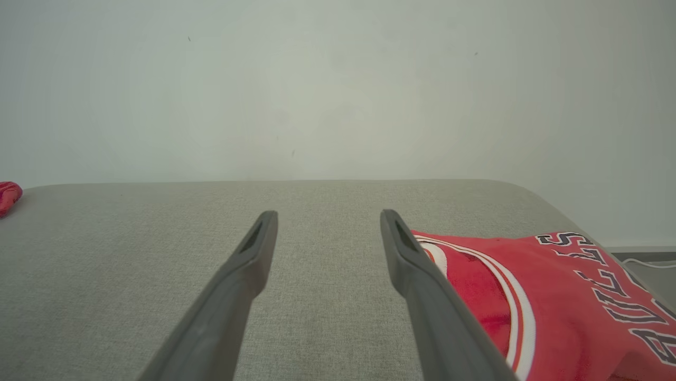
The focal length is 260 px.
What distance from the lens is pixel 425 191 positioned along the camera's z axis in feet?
1.301

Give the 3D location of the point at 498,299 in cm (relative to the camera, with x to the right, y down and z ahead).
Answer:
(11.8, 8.0, 18.7)

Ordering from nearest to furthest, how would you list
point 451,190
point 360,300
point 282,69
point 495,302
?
point 495,302
point 360,300
point 451,190
point 282,69

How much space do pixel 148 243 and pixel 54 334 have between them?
10.9 centimetres

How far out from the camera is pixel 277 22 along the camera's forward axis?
465 mm

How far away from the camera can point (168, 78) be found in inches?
20.60

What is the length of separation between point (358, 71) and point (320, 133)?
0.144 metres

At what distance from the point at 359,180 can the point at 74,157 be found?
28.15 inches

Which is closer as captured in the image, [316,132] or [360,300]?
[360,300]

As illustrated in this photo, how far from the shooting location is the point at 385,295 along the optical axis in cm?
22.9

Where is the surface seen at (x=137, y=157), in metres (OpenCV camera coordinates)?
(-0.475, -0.076, 0.608)

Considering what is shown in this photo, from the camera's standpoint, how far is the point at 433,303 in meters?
0.066

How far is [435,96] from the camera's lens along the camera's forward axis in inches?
19.82

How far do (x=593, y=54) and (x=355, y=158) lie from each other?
1.568 feet

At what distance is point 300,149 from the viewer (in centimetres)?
57.5

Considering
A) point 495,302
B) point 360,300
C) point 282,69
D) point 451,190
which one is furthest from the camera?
point 282,69

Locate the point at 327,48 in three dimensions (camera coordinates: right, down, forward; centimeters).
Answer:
(-1.7, -26.1, 47.9)

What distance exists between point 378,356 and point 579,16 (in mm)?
616

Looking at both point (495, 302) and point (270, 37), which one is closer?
point (495, 302)

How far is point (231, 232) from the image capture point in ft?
1.005

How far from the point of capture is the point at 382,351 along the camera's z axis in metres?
0.190

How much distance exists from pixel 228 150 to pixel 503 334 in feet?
1.898

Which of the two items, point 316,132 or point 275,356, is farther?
point 316,132
